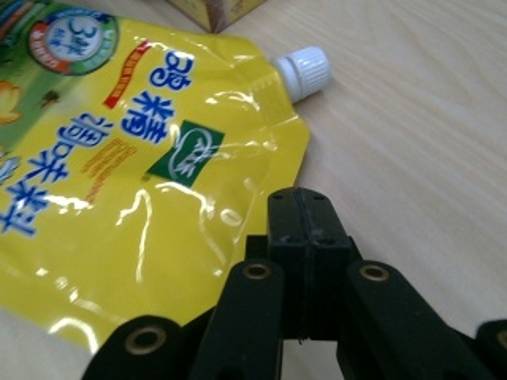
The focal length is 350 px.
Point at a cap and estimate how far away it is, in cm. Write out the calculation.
Location: (306, 70)
Edges: (295, 51), (315, 93)
Apparent size = sqrt((315 - 295)^2 + (93 - 51)^2) = 47 px
Real size: about 2.0 cm
Distance from the camera = focal length * real size / apparent size = 350 * 2.0 / 47 = 14.9 cm
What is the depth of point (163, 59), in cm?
15.8
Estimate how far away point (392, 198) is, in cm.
13.8
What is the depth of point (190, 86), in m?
0.15
